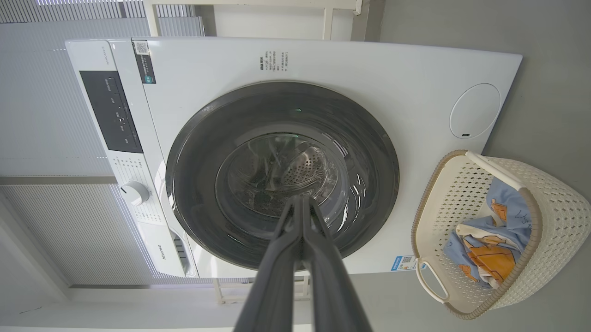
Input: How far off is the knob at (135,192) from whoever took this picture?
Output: 47 centimetres or so.
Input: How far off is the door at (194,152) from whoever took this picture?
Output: 41 centimetres or so.
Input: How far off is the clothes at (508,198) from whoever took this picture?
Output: 39 centimetres or so.
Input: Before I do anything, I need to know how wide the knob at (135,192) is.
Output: Maybe 5 centimetres.
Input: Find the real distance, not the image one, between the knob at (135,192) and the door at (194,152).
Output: Estimated: 18 centimetres.
